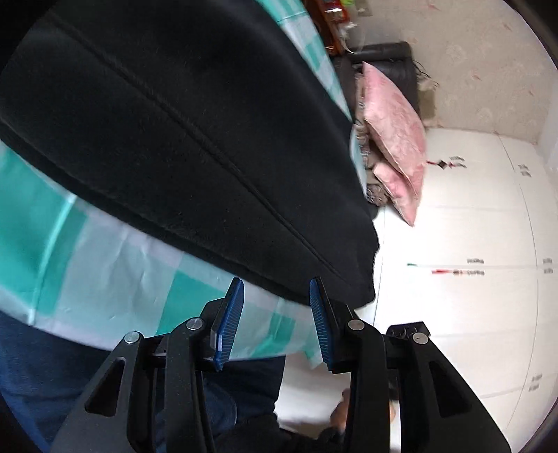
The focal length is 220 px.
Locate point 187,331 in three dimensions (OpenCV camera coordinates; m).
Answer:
(-0.036, 0.039, 0.071)

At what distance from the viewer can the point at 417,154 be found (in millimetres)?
805

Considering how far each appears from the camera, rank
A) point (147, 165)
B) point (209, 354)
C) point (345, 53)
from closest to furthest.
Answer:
1. point (209, 354)
2. point (147, 165)
3. point (345, 53)

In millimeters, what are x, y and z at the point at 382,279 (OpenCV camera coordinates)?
(594, 286, 1127)

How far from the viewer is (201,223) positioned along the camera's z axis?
0.131 metres

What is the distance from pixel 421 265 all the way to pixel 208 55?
1.332 meters

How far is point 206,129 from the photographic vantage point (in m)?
0.126

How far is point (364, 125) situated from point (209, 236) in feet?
2.546

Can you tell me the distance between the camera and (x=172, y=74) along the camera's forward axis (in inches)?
3.72

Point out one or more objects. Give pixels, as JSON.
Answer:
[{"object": "checked sheet", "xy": [105, 265]}]

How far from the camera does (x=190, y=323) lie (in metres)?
0.076

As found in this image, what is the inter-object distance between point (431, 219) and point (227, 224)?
141.2 cm

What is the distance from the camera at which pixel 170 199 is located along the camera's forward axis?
110mm

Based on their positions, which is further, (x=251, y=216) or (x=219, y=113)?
(x=251, y=216)

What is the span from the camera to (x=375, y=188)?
39.13 inches

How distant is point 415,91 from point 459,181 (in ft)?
2.358

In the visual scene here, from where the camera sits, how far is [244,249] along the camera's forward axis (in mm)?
166

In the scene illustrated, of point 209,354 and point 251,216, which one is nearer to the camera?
point 209,354
